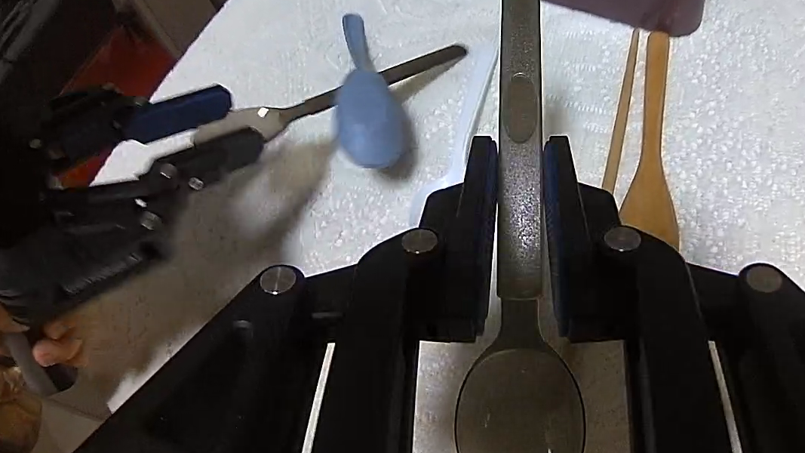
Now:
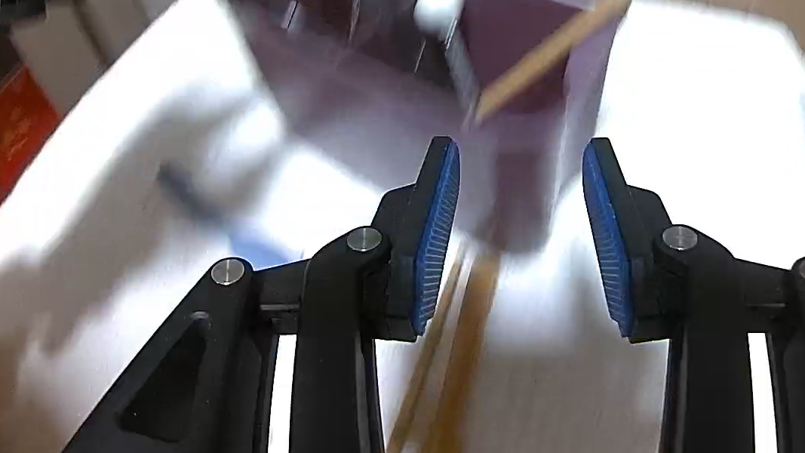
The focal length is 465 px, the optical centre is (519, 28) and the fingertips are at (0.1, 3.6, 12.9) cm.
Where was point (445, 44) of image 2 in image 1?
out of view
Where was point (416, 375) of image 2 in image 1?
[618, 118]
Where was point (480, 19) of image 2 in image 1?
out of view
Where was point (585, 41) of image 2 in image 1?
out of view
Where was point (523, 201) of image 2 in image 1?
out of view
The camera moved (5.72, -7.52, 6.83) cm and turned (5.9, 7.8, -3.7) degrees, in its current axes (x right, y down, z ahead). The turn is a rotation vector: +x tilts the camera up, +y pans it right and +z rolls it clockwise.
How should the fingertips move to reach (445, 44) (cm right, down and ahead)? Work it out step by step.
Match in image 1: out of view, so can't triangulate
Depth by eye ≈ 21.1 cm
Right of the camera = (x − centre x) × depth ÷ focal length = (445 − 519) × 21.1 ÷ 465 = -3.4 cm
Down from the camera = (y − centre y) × depth ÷ focal length = (44 − 28) × 21.1 ÷ 465 = 0.7 cm
Offset = (right, down, depth) − fingertips = (-3.4, 0.7, 21.1) − (0.1, 3.6, 12.9) = (-3.5, -2.9, 8.2) cm
If I closed now, would that point be between the fingertips? no
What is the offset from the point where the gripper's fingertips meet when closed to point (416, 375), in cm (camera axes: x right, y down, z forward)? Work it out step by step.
Match in image 1: (618, 118)
Lens distortion: too large to triangulate
Depth by eye ≈ 15.2 cm
Right of the camera ≈ -4.3 cm
Down from the camera ≈ 14.6 cm
Offset = (right, down, depth) − fingertips = (-4.3, 14.6, 15.2) − (0.1, 3.6, 12.9) = (-4.4, 11.0, 2.3) cm
If I closed now, would that point be between the fingertips? no
